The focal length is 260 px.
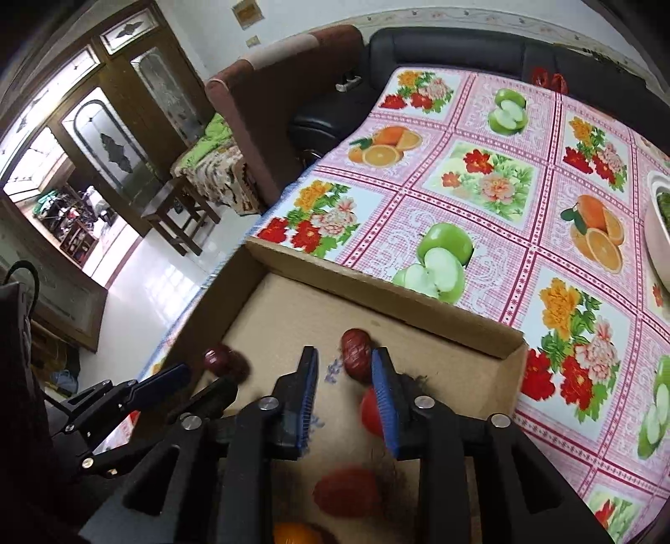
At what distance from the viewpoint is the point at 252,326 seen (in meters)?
0.19

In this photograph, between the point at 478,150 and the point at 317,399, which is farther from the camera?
the point at 478,150

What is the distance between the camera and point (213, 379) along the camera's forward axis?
17.5 cm

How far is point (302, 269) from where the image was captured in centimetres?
17.3

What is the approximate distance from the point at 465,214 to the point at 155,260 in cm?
238.7

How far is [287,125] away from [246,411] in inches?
50.84

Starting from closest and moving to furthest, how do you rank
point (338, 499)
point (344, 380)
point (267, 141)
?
point (338, 499) → point (344, 380) → point (267, 141)

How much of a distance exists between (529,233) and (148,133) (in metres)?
3.10

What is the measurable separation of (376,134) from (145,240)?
2.83 meters

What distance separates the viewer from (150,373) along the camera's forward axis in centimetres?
19.8

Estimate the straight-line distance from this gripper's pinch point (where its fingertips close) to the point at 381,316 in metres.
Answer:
0.05

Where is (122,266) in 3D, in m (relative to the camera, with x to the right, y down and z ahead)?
(-2.403, -0.232, 2.053)

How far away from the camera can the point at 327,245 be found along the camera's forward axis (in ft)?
0.71

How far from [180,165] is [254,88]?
1353mm

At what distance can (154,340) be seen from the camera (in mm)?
1346

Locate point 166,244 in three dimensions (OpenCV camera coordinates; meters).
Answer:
(-1.558, -0.389, 1.881)

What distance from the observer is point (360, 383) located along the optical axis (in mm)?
149

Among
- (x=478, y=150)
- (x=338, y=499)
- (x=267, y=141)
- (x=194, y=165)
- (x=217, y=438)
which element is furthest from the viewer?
(x=194, y=165)

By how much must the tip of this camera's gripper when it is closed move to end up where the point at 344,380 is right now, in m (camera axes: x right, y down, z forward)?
(0.001, 0.021, 0.023)

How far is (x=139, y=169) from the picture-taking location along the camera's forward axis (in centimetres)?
187.8

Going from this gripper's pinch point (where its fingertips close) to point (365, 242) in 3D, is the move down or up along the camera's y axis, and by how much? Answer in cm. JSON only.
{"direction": "up", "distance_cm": 7.4}

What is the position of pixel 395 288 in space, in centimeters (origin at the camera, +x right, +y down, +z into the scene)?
(2.8, 0.1, 13.5)

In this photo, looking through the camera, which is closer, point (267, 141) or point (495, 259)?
point (495, 259)

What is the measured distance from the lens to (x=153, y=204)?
129.3cm

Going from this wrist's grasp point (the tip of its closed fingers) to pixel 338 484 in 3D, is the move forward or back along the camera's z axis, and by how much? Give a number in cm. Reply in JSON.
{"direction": "back", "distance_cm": 3.0}

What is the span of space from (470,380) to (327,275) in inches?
4.31

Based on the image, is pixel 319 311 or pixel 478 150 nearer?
pixel 319 311
